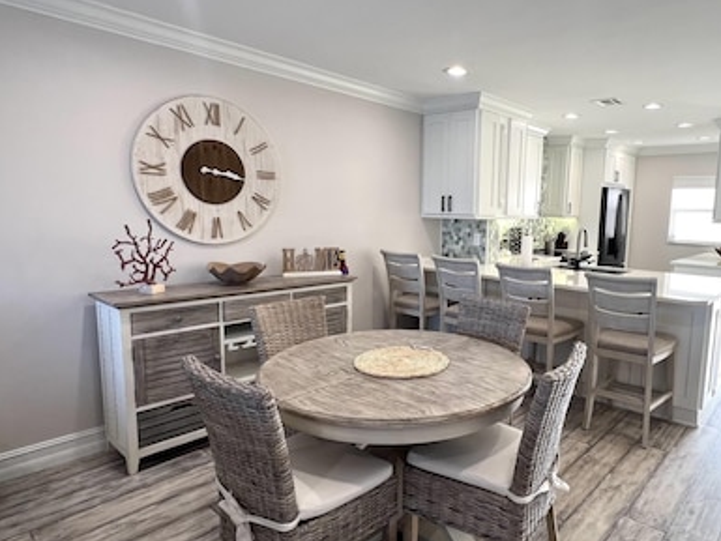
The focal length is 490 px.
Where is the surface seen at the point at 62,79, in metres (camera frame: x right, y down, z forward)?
(-1.48, -0.99, 2.87)

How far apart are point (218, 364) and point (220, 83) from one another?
1796mm

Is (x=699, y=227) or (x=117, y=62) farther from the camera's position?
(x=699, y=227)

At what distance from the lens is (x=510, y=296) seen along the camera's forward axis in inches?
136

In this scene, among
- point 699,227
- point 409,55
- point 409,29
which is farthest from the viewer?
point 699,227

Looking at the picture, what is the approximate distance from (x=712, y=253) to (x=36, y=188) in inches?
262

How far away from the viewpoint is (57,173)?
9.45ft

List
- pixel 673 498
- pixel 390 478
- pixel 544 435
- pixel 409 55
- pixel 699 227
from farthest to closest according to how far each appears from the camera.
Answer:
pixel 699 227, pixel 409 55, pixel 673 498, pixel 390 478, pixel 544 435

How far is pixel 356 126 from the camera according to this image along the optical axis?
165 inches

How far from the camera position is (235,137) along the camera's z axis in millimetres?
3468

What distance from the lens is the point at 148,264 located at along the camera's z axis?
10.3 feet

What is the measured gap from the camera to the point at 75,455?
3062 millimetres

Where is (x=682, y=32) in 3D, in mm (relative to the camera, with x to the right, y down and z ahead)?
(1703, -1260, 2327)

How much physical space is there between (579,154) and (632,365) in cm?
390

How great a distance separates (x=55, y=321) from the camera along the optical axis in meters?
2.94

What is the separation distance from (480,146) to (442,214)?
2.39ft

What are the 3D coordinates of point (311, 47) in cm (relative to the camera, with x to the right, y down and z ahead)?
(-27, -141, 322)

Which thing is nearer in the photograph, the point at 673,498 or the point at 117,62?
the point at 673,498

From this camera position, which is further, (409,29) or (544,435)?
(409,29)

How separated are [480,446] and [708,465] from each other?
175 cm

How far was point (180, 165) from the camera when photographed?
10.7ft

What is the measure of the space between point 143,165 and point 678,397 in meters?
3.74

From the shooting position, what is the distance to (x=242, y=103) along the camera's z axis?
3.51 meters
